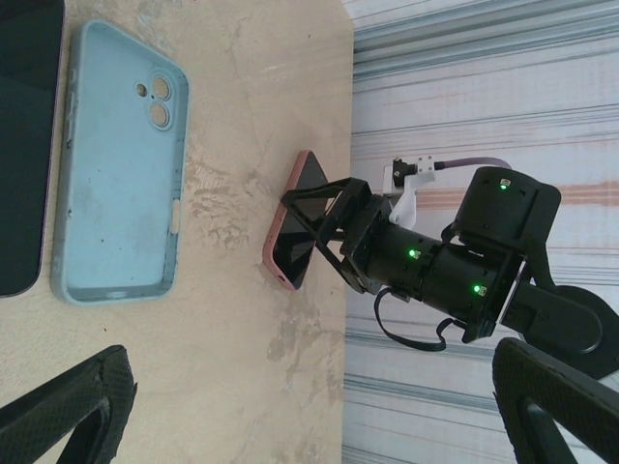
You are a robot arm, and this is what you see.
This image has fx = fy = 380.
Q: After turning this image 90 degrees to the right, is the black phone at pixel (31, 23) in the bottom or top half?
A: Top
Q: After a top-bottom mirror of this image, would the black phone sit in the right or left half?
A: Left
